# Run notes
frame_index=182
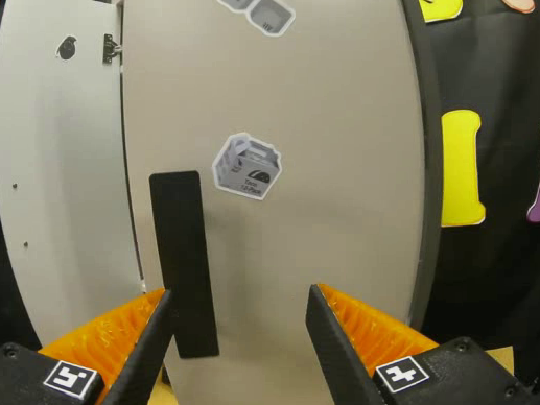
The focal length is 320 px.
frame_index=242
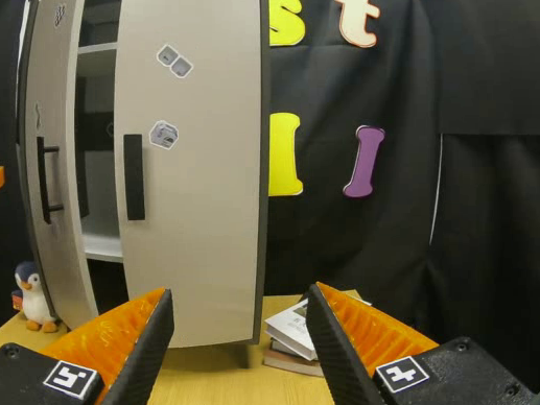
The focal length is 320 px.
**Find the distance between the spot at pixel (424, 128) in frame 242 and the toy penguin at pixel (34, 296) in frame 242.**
57.6 inches

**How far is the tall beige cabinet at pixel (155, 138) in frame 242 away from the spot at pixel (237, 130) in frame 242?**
5.5 inches

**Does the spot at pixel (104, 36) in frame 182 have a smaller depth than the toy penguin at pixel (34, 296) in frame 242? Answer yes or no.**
Yes

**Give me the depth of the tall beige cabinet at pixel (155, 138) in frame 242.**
19.7 inches

